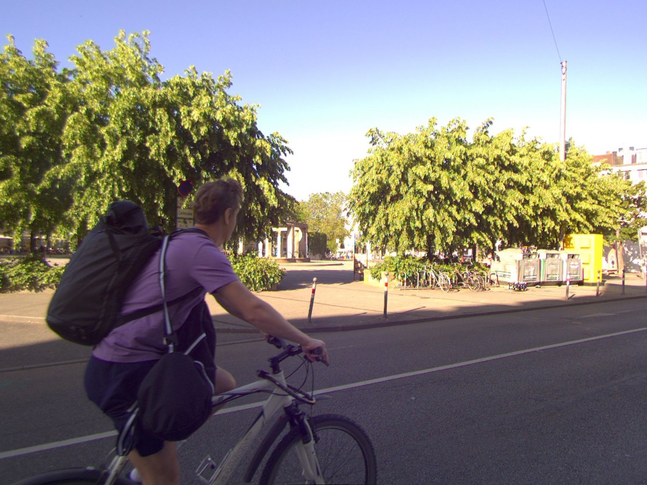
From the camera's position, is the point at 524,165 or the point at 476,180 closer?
the point at 476,180

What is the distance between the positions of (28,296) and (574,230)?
914 inches

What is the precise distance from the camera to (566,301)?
42.4 ft

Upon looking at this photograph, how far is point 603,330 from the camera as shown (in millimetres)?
7580

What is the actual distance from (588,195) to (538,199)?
18.2 ft

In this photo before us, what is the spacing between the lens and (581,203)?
19.4 meters

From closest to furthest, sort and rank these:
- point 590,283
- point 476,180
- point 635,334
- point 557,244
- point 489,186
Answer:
1. point 635,334
2. point 476,180
3. point 489,186
4. point 590,283
5. point 557,244

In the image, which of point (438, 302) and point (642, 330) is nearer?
point (642, 330)

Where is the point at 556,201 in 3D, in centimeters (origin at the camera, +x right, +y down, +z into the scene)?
(1096, -188, 1845)

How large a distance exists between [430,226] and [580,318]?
7.17 m

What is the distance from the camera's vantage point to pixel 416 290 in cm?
1447

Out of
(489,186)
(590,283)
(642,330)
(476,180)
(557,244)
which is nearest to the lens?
(642,330)

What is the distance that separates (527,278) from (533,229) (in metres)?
3.24

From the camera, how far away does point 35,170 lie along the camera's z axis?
1221 centimetres

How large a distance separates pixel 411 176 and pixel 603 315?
814 cm

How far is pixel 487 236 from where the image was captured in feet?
61.8

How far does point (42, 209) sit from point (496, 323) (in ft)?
41.9

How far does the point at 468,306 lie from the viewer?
10.9 meters

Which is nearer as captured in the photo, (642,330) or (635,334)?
(635,334)

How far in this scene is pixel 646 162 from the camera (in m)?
65.8

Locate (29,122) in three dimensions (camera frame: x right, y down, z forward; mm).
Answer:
(-8097, -3181, 11184)

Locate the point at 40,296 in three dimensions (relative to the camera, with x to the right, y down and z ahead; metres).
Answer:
(-7.94, 1.44, 11.34)

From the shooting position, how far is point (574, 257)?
60.7 feet
